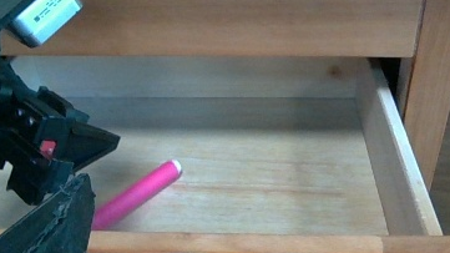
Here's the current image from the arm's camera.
What forward distance along the gripper's pointing direction separates the fingertips from the open drawer located at (x=395, y=157) (inches)?
Approximately 8.0 in.

Test item: indicate whether the open drawer located at (x=395, y=157) is located left or right of the gripper.
Right.

